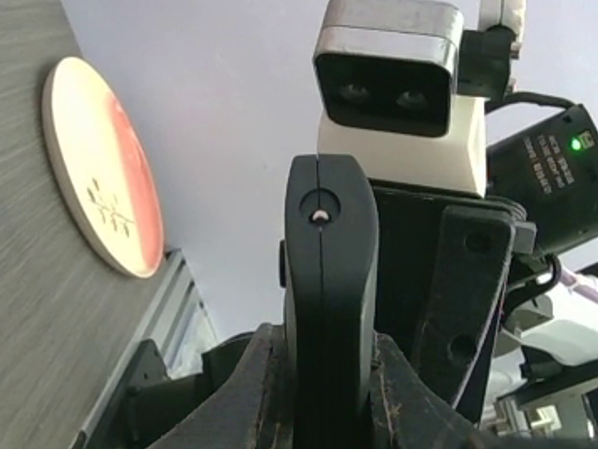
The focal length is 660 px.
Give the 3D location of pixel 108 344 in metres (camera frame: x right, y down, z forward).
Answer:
(-0.154, 0.097, 0.537)

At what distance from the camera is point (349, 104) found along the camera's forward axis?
210mm

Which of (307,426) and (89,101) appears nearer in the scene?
(307,426)

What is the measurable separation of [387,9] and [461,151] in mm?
51

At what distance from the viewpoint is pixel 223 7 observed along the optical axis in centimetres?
71.2

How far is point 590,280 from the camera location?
498 mm

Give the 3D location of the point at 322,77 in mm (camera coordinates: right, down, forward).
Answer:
(7, -44, 201)

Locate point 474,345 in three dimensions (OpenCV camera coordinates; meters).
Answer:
(0.052, 0.036, 0.191)

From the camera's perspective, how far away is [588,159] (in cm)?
26.6

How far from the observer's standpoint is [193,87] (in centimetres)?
73.8

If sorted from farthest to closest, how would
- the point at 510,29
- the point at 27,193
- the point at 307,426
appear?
the point at 27,193, the point at 510,29, the point at 307,426

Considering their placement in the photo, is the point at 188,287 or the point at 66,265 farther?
the point at 188,287

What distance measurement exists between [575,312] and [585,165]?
0.674ft

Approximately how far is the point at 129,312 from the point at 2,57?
232 millimetres

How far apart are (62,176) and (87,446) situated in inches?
8.24

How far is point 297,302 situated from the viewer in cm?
9.2

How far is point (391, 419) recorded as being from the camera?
89mm

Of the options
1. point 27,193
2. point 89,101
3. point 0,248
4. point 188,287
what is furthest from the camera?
point 188,287

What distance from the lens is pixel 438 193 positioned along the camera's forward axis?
22.0cm

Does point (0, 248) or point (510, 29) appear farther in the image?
point (0, 248)

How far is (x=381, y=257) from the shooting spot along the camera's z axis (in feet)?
0.694

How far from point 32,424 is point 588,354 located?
39.7 centimetres

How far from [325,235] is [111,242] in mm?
514
